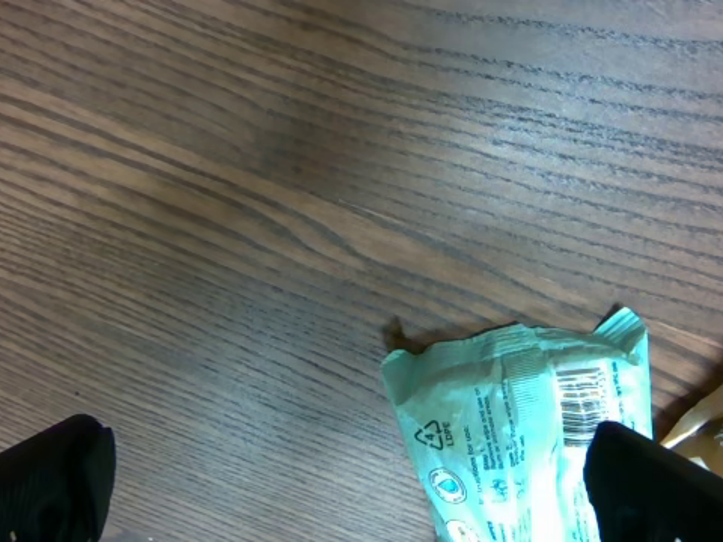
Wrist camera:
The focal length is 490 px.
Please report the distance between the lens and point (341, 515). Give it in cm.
19.0 cm.

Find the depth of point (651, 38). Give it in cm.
13.8 cm.

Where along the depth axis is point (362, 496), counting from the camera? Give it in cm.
18.7 cm.

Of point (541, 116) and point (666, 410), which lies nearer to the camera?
Point (541, 116).

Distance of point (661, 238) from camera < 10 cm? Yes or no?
No.

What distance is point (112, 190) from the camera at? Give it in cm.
16.1 cm.

